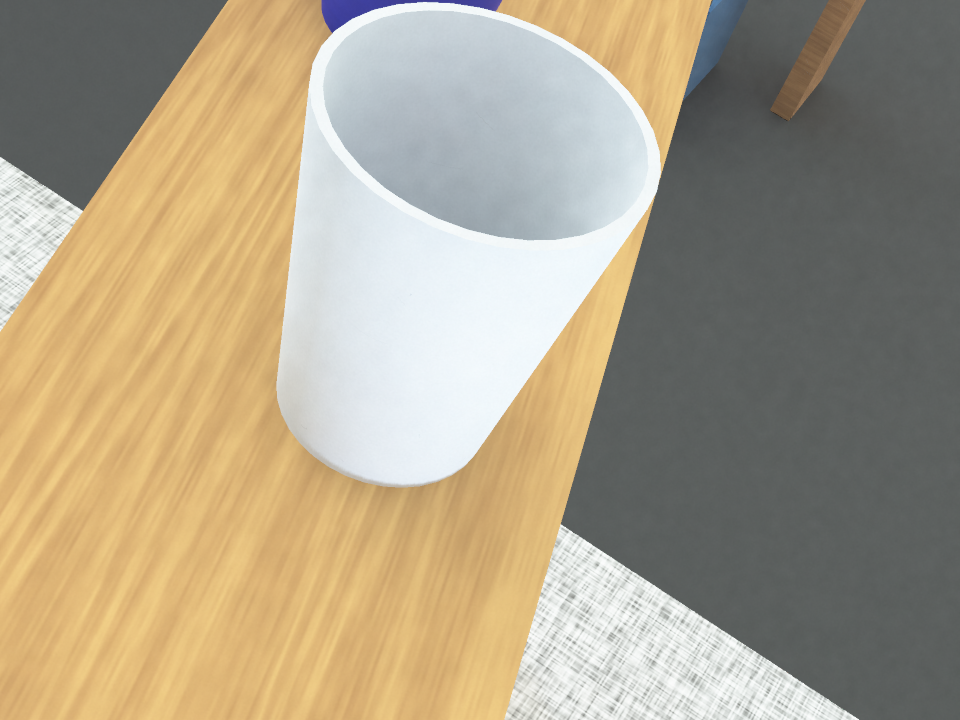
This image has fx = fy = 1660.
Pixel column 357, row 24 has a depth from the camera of 38 centimeters.
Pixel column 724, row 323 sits 248 centimeters from the camera.
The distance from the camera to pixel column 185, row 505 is 40 centimeters.
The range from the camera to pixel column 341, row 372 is 39 centimeters.
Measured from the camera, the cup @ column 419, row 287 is 36 centimeters away.
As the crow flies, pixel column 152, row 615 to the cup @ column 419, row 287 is 10 centimeters.
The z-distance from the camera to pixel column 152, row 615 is 38 centimeters.
